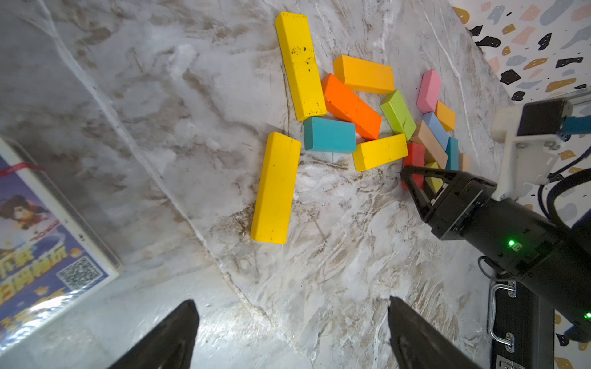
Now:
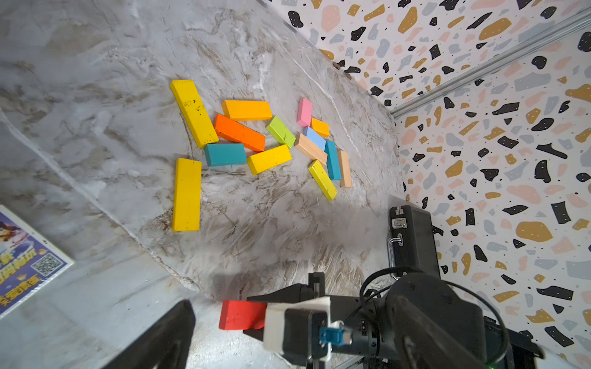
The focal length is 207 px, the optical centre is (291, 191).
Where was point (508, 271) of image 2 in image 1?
out of view
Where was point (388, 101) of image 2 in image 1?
[519, 94]
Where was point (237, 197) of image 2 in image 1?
[333, 199]
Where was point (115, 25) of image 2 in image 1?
out of view
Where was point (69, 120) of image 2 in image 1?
[140, 49]
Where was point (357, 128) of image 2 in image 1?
[481, 124]
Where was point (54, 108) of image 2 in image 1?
[123, 27]
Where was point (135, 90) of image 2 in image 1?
[230, 19]
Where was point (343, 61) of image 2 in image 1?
[479, 27]
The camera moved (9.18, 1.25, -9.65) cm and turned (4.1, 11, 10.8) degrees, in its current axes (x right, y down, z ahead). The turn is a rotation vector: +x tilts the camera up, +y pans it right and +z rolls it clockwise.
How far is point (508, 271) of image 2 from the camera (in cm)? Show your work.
Same point in image 1: out of view, so can't triangulate
Depth ≈ 58.0 cm
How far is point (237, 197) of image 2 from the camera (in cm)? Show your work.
Same point in image 1: (333, 199)
Lens distortion: small
Corrected for the turn = (333, 199) rotated by (-4.1, -11, -10.8) degrees = (295, 209)
Parallax in x = 295 - 237 = 58 px
Pixels from centre = 295 - 291 = 4 px
Depth = (focal length × move right - pixels from centre × move ahead) / parallax = (207 × 9.18 - 4 × (-9.65)) / 58 = (1900.26 - (-38.6)) / 58 = 1938.86 / 58 = 33.4 cm
